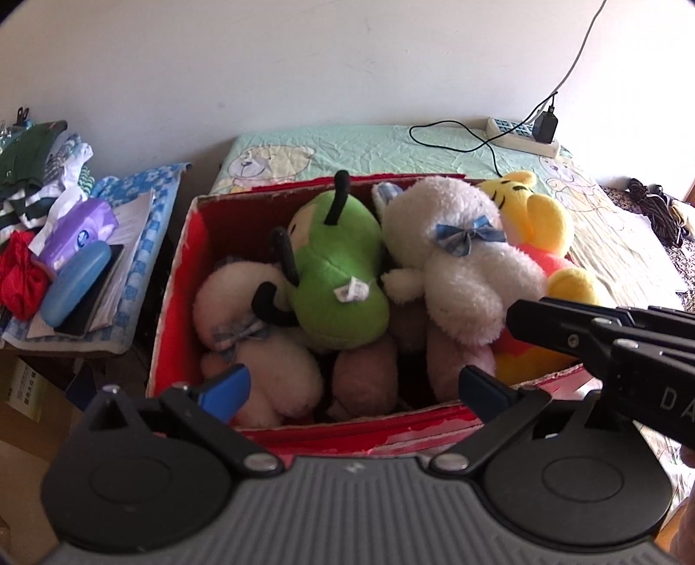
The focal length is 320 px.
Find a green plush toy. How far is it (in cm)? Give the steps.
Pixel: (329, 250)
Opposite edges: (272, 242), (380, 271)
Span in the image = √((380 - 272)² + (271 - 242)²) = 112 px
True span ≈ 6.8 cm
Distance = focal length × true span / span in the image = 320 × 6.8 / 112 = 19.4 cm
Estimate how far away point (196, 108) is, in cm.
53.9
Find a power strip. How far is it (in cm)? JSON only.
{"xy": [520, 140], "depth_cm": 57.1}
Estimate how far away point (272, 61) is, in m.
0.494
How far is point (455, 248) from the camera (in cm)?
17.8
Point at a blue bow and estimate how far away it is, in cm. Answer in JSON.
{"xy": [457, 240], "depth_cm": 18.0}
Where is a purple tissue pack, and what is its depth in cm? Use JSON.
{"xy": [90, 220], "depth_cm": 37.1}
